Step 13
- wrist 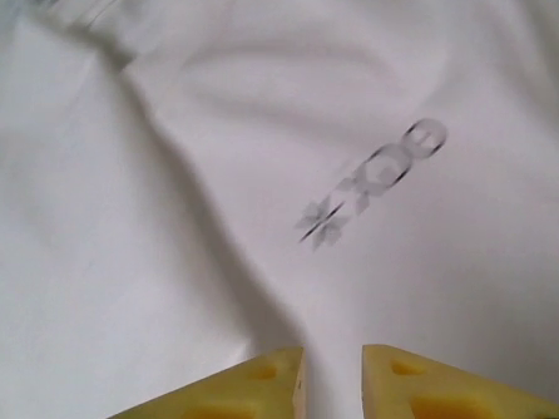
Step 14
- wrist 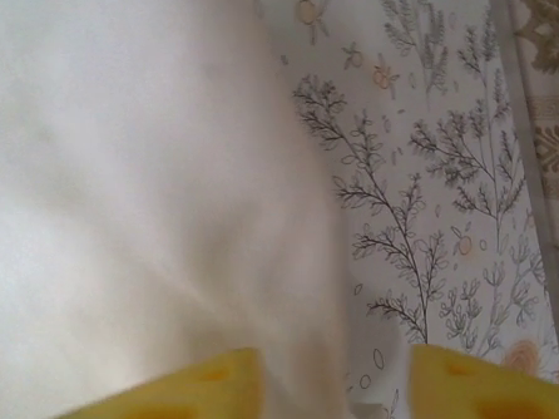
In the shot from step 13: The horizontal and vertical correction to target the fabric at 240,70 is 3.9 cm left and 2.6 cm up.
